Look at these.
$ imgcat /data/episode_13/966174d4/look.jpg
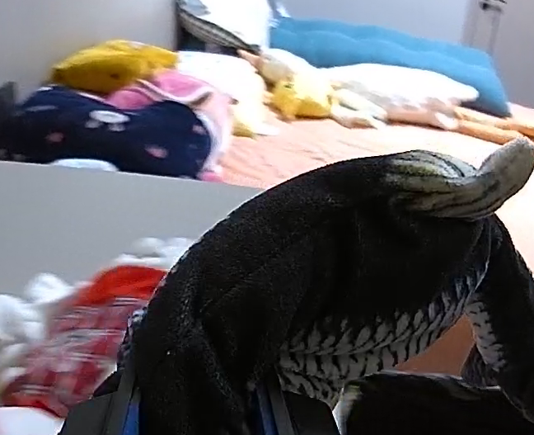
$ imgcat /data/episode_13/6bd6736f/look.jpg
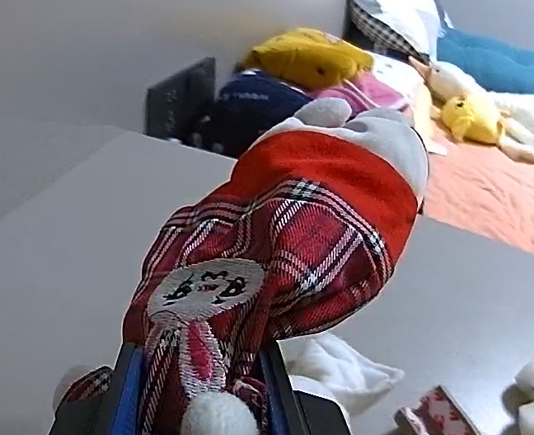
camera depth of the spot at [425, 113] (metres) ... 1.5
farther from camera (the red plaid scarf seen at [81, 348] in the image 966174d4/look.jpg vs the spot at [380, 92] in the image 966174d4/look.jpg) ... spot at [380, 92] in the image 966174d4/look.jpg
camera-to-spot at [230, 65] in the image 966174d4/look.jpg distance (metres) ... 1.7
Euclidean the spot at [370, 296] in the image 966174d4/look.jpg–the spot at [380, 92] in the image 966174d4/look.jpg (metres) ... 1.7
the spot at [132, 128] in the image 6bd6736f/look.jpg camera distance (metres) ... 0.6
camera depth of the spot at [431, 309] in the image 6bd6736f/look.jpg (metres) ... 0.4
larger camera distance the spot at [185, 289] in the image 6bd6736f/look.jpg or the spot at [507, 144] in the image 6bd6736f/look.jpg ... spot at [507, 144] in the image 6bd6736f/look.jpg
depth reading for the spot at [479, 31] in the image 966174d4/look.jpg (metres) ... 2.9
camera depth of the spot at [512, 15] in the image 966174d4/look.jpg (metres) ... 2.8
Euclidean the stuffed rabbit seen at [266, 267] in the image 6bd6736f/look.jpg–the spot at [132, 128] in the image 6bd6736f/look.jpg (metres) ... 0.5
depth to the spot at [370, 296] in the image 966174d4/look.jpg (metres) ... 0.1
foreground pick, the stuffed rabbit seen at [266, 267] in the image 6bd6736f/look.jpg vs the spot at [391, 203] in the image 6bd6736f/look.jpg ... stuffed rabbit seen at [266, 267] in the image 6bd6736f/look.jpg
